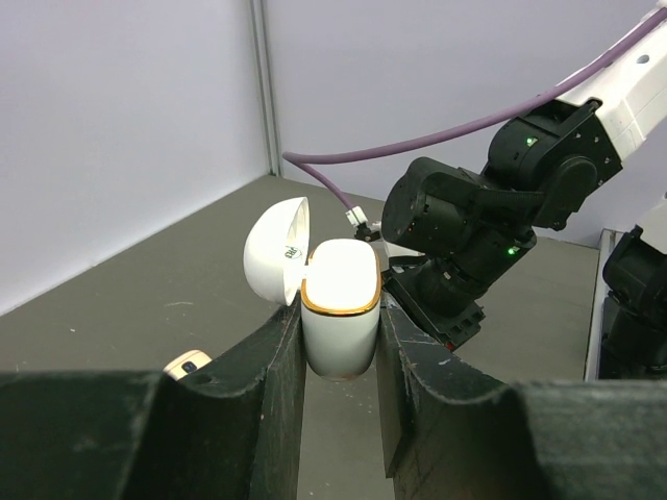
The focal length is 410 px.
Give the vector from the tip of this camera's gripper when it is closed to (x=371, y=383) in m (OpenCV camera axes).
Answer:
(0.035, 0.129, 0.303)

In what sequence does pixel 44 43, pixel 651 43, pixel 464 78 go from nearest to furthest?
pixel 651 43, pixel 44 43, pixel 464 78

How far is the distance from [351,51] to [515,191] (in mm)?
618

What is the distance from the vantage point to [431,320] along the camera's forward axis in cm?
37.6

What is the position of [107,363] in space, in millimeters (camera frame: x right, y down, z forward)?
(-279, 136, 487)

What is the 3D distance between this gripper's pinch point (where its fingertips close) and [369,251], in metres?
0.026

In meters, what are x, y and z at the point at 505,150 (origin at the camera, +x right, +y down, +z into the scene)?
(0.130, -0.078, 0.314)

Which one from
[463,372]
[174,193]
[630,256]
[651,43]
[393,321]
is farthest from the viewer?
[174,193]

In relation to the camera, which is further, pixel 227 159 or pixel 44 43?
pixel 227 159

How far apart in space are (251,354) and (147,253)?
2.237 ft

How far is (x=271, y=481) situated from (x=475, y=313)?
0.370 metres

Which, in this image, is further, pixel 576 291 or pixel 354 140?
pixel 354 140

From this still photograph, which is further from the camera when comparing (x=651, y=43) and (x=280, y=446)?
(x=651, y=43)

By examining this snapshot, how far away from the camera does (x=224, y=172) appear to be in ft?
2.983

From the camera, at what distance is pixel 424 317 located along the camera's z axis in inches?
14.82

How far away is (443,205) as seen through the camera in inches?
11.88

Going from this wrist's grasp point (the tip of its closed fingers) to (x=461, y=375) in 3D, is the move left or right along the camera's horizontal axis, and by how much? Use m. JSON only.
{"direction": "right", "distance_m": 0.022}

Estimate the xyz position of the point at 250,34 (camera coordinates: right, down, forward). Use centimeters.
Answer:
(-19.1, -46.7, 87.3)

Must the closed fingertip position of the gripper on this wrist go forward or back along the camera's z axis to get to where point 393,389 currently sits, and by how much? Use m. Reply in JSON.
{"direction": "back", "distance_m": 0.060}

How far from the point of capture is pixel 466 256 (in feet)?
1.112

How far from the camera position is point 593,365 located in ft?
1.513

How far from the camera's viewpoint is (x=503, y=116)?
30.6 centimetres

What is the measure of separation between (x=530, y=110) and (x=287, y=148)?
0.752 meters

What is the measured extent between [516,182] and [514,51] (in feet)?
1.515

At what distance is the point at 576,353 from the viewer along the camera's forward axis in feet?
1.572

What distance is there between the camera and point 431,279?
37.1 centimetres

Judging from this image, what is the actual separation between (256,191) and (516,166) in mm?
686
